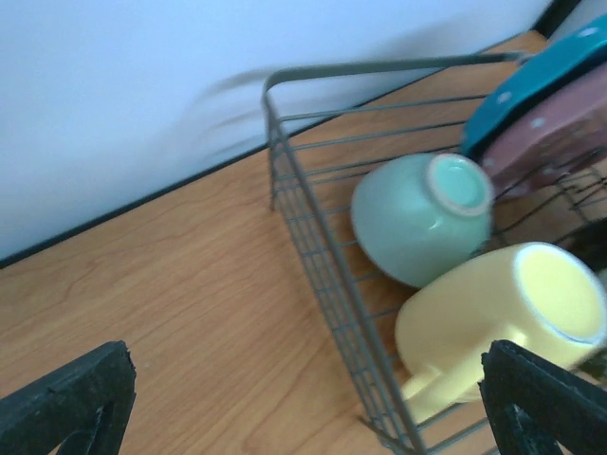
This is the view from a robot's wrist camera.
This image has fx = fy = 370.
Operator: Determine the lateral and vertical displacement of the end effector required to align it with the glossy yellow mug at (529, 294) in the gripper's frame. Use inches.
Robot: The sideways and vertical offset from the gripper's axis to the glossy yellow mug at (529, 294) is 4.3 in to the right and 1.3 in down.
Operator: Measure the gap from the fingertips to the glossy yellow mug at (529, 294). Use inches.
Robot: Around 5.5 in to the glossy yellow mug at (529, 294).
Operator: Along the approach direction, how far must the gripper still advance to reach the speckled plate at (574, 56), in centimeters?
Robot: 18.9 cm from the fingertips.
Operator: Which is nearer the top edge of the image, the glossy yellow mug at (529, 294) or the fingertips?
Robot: The glossy yellow mug at (529, 294) is nearer the top of the image than the fingertips.
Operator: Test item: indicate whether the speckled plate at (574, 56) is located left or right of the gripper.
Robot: The speckled plate at (574, 56)? right.
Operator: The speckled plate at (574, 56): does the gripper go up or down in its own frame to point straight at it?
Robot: In the end effector's frame, the vertical direction toward the speckled plate at (574, 56) is up.
